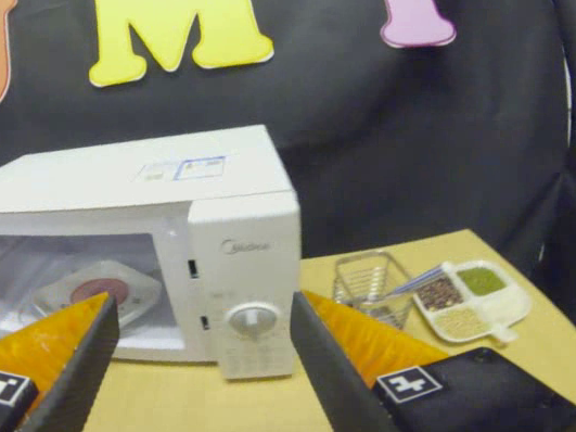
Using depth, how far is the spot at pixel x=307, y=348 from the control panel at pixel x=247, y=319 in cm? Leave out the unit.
17
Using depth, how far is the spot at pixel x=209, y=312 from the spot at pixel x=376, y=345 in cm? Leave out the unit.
20
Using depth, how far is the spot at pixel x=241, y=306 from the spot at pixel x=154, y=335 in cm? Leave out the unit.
16
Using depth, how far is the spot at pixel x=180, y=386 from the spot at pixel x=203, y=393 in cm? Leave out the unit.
3
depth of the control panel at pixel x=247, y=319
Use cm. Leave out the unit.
29
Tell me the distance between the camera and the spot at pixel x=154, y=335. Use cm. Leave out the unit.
36
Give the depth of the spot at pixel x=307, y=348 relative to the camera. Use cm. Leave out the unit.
13
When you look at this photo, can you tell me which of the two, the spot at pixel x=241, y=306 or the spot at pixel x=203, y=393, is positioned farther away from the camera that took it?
spot at pixel x=203, y=393
